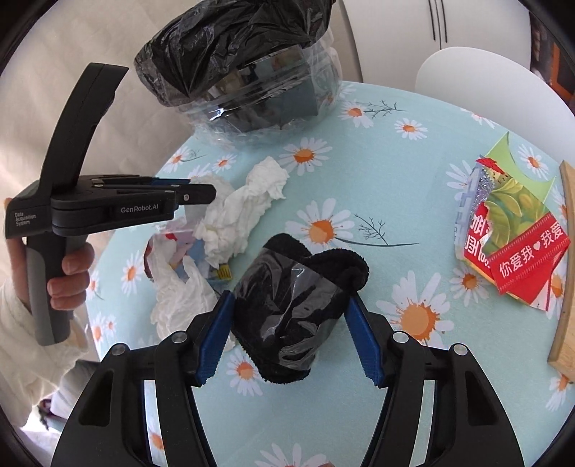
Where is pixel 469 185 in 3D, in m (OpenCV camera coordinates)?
(0.152, -0.045, 0.134)

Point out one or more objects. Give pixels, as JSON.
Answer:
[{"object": "white sleeve", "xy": [22, 323]}, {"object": "wooden board", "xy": [566, 332]}]

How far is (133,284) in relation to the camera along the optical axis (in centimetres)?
24.0

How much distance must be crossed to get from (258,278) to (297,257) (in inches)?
0.88

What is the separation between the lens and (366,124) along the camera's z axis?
0.733ft

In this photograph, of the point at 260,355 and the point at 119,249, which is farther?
the point at 119,249

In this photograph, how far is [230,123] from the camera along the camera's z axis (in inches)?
8.21

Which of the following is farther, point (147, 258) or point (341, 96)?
point (341, 96)

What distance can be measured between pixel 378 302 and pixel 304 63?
0.220 meters

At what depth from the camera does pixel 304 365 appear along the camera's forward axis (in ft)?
0.319

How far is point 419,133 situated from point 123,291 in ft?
1.401

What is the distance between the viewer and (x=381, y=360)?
63 millimetres

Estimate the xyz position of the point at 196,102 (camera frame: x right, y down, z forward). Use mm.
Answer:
(-88, -132, 172)

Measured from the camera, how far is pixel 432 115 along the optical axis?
0.198 meters

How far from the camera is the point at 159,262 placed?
154 mm

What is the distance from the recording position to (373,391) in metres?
0.114

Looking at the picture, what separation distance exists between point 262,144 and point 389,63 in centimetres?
121.2

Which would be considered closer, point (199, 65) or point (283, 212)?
point (199, 65)
